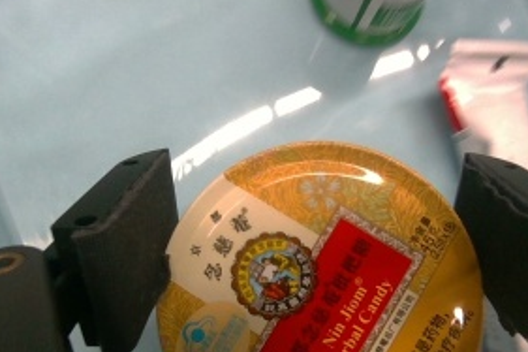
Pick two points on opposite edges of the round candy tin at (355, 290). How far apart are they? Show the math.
Actual size ≈ 6.1 cm
Opposite edges: (168, 290), (480, 290)
Size in pixels = 480 - 168 = 312 px
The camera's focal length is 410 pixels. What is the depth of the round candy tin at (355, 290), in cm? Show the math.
Distance from the camera = focal length × actual size / size in pixels = 410 × 6.1 / 312 = 8.0 cm
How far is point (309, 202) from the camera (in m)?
0.080
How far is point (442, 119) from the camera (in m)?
0.138
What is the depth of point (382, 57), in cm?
13.8
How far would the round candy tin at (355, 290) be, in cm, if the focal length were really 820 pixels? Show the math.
Distance from the camera = focal length × actual size / size in pixels = 820 × 6.1 / 312 = 16.0 cm
